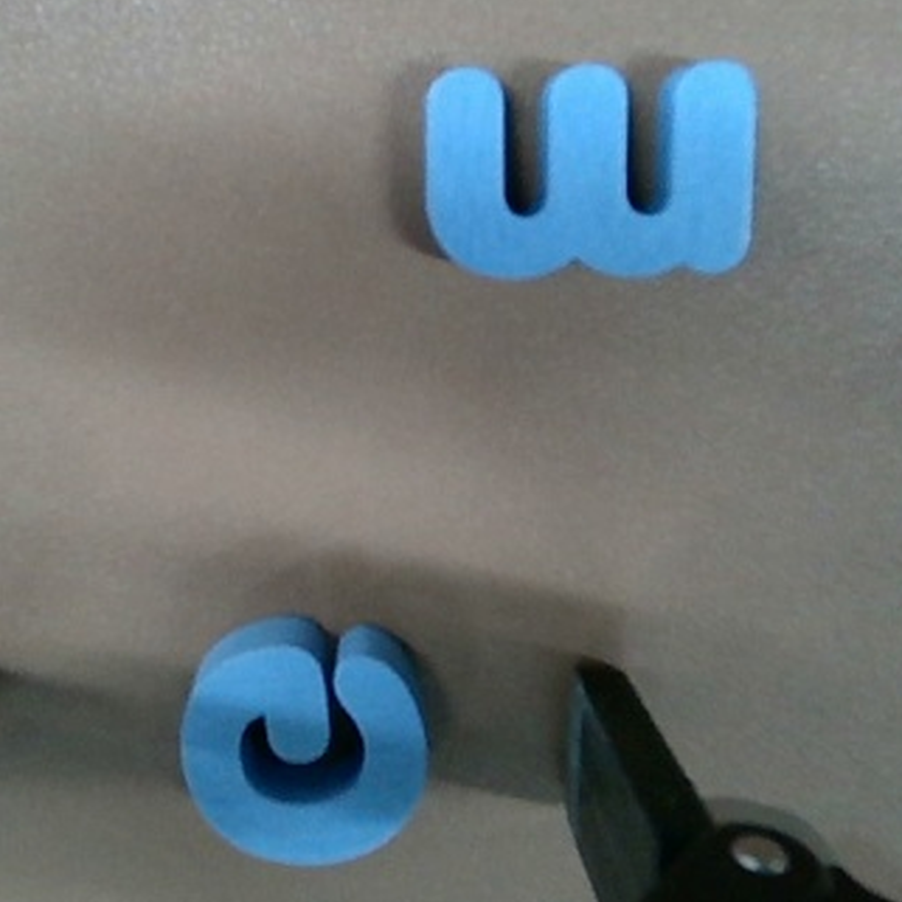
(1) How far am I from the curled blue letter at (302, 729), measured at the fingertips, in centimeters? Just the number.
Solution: 2.8
